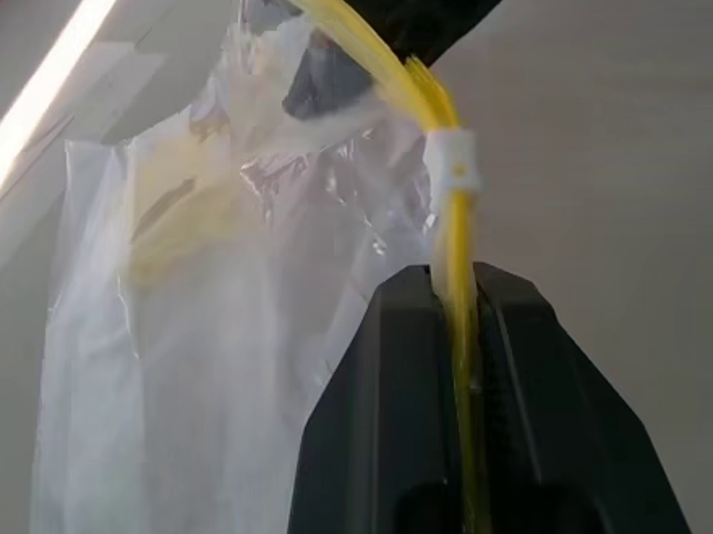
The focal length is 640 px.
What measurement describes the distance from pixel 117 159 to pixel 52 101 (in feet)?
0.294

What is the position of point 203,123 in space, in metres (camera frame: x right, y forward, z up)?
(-0.048, 0.199, 0.045)

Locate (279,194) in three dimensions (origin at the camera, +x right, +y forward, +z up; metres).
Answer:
(-0.018, 0.150, 0.017)

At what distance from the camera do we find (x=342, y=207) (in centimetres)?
13.4

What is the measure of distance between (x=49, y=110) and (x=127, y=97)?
1.80 inches

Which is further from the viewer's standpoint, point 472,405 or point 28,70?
point 28,70

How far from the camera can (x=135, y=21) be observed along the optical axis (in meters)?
0.315

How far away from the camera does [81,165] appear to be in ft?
0.824

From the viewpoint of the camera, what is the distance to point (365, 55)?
97 millimetres

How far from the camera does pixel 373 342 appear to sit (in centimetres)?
7.2

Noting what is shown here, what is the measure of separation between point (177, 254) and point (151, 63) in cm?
15.4

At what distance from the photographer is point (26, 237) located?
239 mm

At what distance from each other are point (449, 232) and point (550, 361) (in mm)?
22

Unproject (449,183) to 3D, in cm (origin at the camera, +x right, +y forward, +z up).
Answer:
(1.3, 8.4, 1.1)

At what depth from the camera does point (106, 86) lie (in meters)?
0.287

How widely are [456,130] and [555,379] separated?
0.123ft

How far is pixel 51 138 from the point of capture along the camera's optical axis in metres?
0.277

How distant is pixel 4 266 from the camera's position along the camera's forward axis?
0.233 meters

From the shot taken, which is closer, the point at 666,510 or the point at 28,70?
the point at 666,510

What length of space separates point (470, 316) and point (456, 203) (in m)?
0.015
